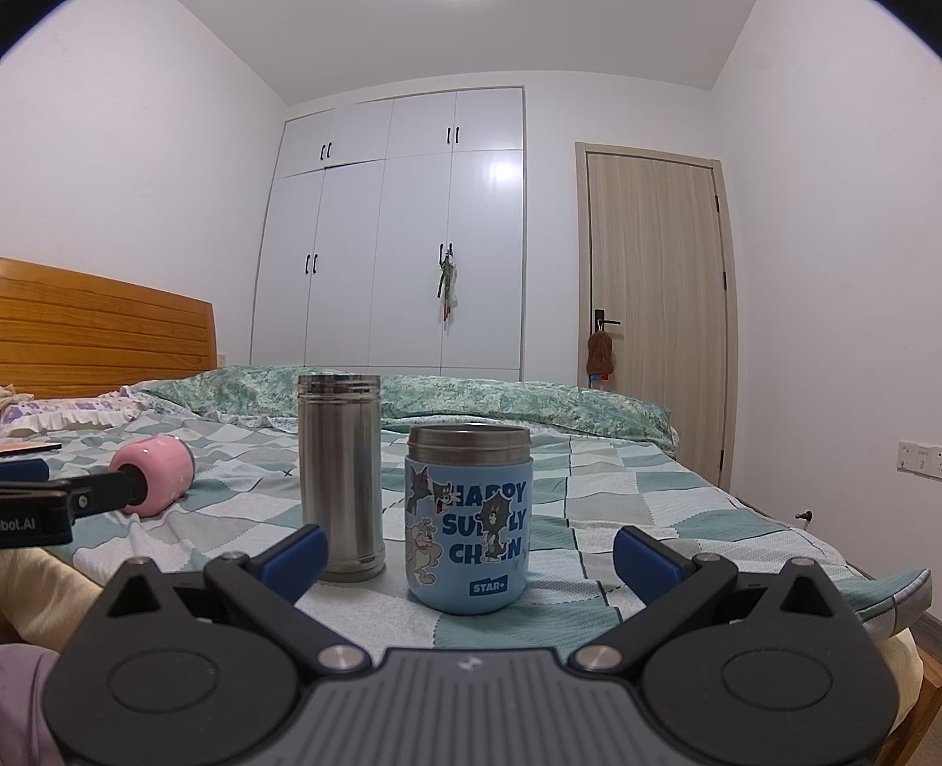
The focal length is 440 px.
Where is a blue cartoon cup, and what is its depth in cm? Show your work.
Position in the image: (468, 519)
Opposite edges: (404, 519), (530, 519)
Size in the image = 530 - 404 = 126 px
Real size ≈ 7.6 cm
Depth = focal length · real size / size in the image = 440 · 7.6 / 126 = 26.5 cm
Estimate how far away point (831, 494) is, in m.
1.240
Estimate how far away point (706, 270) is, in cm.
210.3
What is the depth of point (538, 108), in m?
2.181
